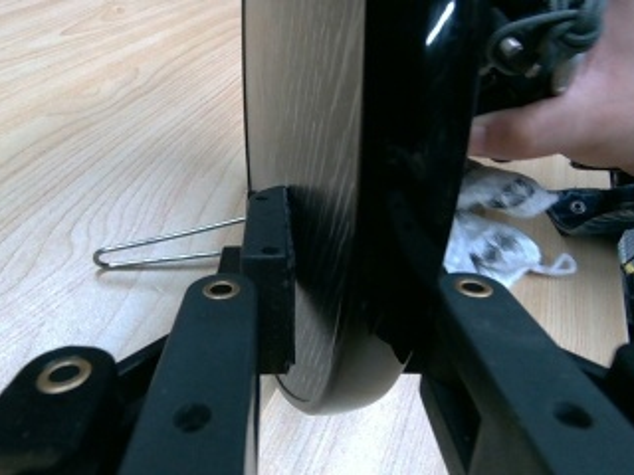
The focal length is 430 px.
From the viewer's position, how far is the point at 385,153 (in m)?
0.064

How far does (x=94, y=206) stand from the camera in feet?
0.679

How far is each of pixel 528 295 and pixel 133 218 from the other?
22.4 centimetres

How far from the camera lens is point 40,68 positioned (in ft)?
0.856

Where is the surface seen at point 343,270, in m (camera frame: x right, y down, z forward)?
(0.005, 0.006, 0.076)

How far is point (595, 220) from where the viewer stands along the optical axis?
0.944 feet

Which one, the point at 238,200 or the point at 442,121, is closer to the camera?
the point at 442,121

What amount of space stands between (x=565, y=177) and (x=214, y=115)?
281 mm

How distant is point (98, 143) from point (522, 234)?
0.263 metres

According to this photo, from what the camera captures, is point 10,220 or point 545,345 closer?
point 545,345

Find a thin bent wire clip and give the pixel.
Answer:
(159, 246)

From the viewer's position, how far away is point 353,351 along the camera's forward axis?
0.083 m

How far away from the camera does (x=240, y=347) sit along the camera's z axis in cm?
6.3

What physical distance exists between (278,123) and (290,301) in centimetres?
6.5

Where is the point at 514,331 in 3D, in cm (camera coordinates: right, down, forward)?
(3.1, 1.5, 6.9)

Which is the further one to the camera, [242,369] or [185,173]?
[185,173]

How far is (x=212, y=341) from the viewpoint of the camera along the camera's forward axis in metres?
0.064

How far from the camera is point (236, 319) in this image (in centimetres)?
6.9
